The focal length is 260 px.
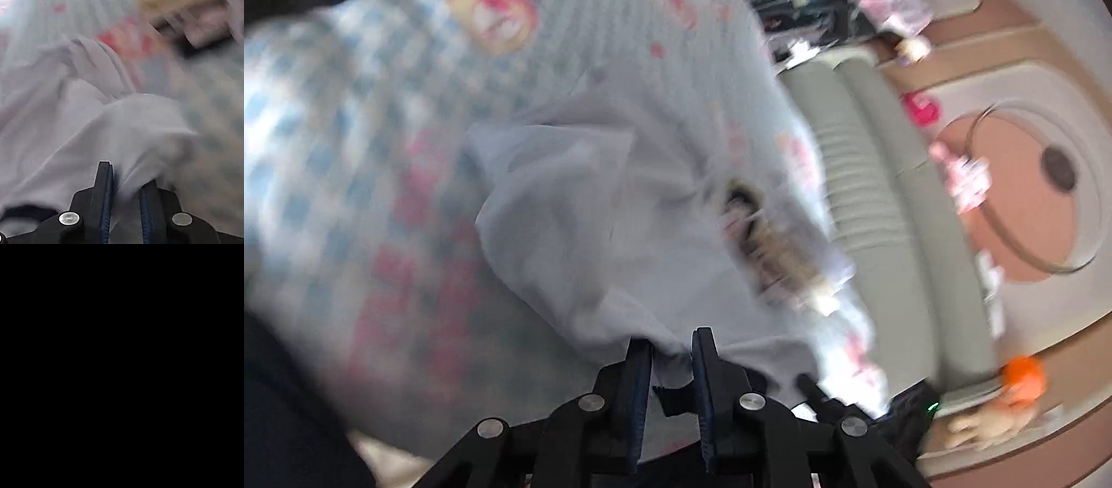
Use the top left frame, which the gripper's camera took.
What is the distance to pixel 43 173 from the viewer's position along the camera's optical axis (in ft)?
0.69

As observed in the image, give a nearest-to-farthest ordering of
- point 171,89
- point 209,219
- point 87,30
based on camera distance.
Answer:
1. point 209,219
2. point 171,89
3. point 87,30

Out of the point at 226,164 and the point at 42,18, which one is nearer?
the point at 226,164

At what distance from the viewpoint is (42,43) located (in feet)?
1.59

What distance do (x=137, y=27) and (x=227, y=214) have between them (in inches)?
10.66

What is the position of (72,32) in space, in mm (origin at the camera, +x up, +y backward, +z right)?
(161, -438, -91)

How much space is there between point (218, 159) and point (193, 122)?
4.2cm

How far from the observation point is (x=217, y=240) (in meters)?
0.06

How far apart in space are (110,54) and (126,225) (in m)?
0.21

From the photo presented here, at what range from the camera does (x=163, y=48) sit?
0.29 metres

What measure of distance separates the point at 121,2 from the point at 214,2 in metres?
0.20

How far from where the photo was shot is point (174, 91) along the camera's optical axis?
25.0cm

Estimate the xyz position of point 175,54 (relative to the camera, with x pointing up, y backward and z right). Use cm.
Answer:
(7.5, -27.5, 6.0)

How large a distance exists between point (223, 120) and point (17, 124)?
24.9 centimetres

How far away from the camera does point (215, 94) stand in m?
0.22

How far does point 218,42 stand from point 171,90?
0.07 m

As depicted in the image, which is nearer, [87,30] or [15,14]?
[87,30]

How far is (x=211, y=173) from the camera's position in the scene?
0.20 metres

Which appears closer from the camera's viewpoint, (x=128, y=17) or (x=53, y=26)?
(x=128, y=17)

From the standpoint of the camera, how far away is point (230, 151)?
0.646 feet

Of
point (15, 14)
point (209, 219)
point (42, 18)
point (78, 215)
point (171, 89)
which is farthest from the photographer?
point (15, 14)

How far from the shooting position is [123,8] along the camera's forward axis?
0.39 meters

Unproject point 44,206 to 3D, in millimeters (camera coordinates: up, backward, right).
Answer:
(-73, -205, -67)
